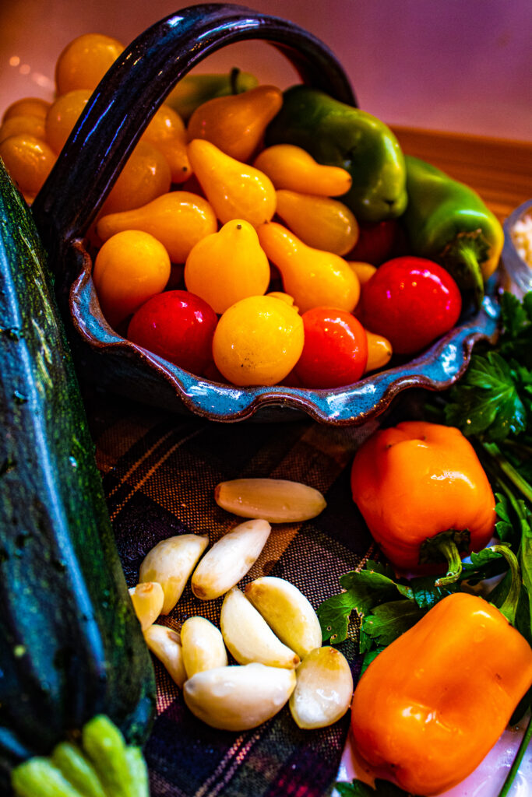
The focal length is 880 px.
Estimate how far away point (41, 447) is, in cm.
23.8
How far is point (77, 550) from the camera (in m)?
0.230
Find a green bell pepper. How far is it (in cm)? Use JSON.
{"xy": [452, 227], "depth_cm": 34.4}
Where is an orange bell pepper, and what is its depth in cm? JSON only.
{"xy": [423, 496], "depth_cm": 28.5}
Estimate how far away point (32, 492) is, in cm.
23.1
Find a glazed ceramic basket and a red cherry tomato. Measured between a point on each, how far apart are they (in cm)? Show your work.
Glazed ceramic basket: at (100, 176), depth: about 27.9 cm
Red cherry tomato: at (410, 303), depth: about 31.3 cm
Gap across the image: about 11.1 cm
Depth gap = 31.3 - 27.9 = 3.4 cm
Total distance = sqrt(gap across the image^2 + depth gap^2) = sqrt(11.1^2 + 3.4^2) = 11.6 cm
